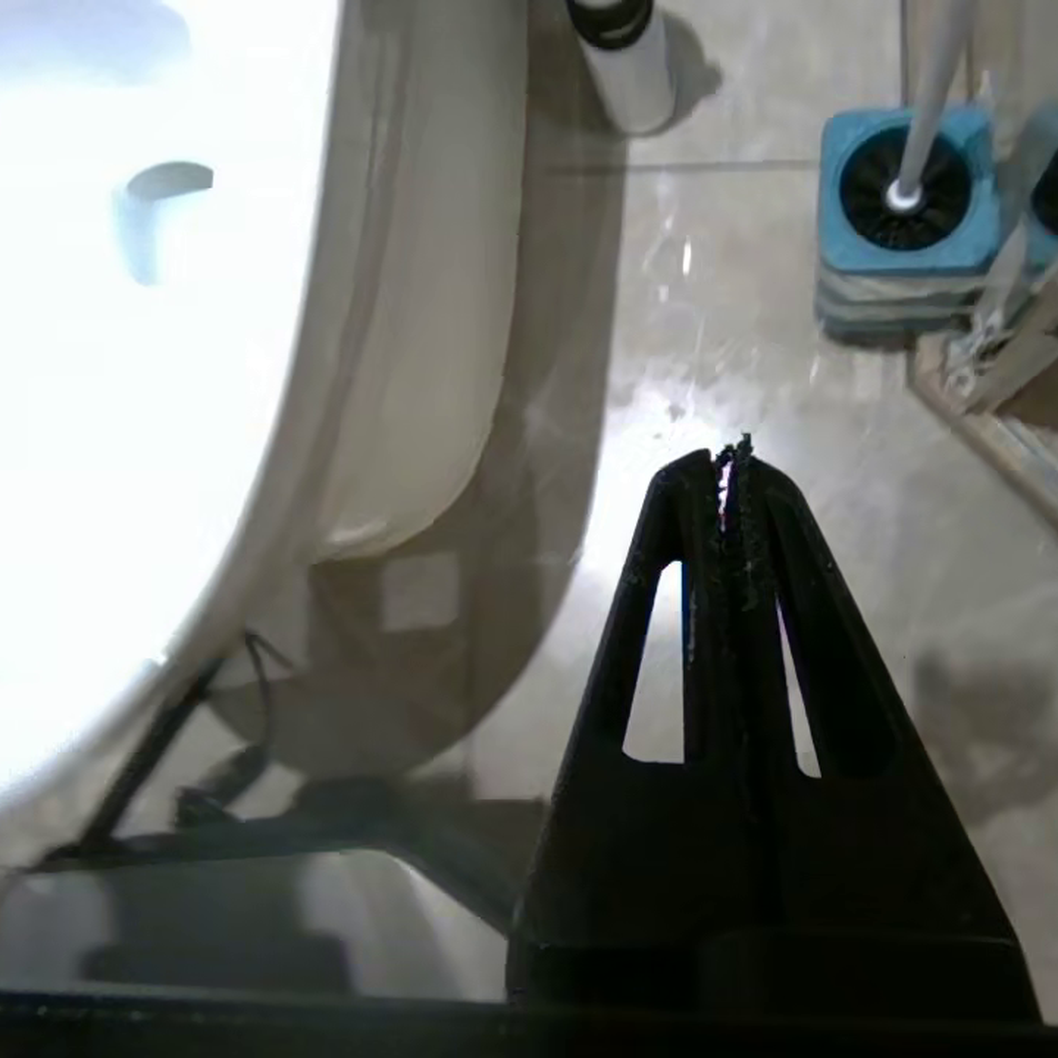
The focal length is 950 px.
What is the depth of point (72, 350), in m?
0.506
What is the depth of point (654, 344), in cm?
75.7
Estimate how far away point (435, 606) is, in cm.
77.3
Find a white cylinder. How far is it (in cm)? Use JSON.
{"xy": [631, 66], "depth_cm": 67.4}
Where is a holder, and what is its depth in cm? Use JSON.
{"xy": [910, 241], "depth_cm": 57.1}
